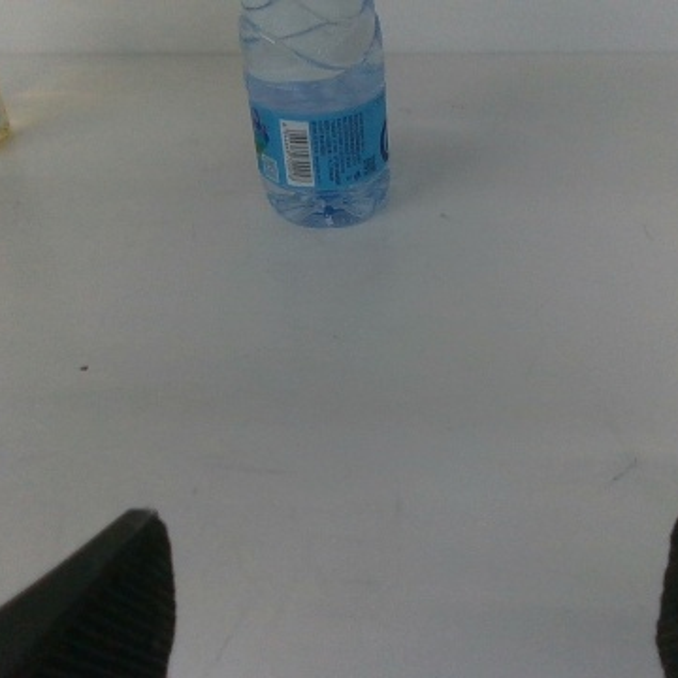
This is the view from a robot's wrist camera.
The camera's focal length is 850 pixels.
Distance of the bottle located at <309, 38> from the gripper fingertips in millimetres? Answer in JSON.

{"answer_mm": 297}

